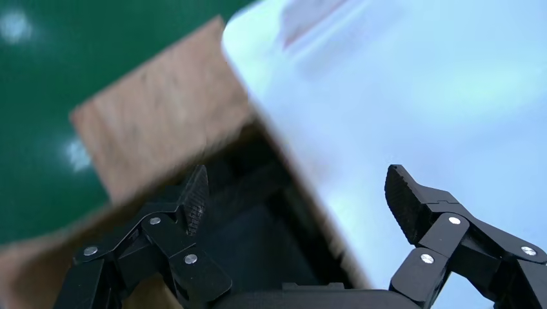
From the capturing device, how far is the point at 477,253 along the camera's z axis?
0.314 ft

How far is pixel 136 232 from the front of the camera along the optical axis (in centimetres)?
10.5

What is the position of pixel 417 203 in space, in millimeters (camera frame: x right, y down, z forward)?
(62, 20, 121)

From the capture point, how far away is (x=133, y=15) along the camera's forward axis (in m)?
0.362

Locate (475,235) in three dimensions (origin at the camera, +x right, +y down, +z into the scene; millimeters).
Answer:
(74, 29, 102)

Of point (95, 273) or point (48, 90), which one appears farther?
point (48, 90)

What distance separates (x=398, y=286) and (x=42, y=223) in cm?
45.2

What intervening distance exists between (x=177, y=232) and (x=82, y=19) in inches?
15.65

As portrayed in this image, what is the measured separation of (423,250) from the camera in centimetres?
8.7

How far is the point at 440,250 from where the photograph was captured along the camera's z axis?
0.087 m

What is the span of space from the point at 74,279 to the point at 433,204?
0.428 ft

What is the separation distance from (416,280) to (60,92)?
443mm

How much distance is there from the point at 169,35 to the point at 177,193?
311mm

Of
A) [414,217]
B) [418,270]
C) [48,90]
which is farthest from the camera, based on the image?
[48,90]

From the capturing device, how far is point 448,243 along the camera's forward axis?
9.1cm

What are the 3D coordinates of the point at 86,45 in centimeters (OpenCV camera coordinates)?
(-24.4, -14.7, 36.2)

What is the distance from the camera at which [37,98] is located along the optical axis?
36.1cm

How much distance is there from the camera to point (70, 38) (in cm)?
36.1

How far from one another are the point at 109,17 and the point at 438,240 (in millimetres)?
436

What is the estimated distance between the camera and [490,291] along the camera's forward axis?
3.84 inches

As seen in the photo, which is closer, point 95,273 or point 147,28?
point 95,273

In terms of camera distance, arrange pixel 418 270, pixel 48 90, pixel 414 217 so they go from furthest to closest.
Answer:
1. pixel 48 90
2. pixel 414 217
3. pixel 418 270

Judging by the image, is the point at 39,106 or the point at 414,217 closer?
the point at 414,217
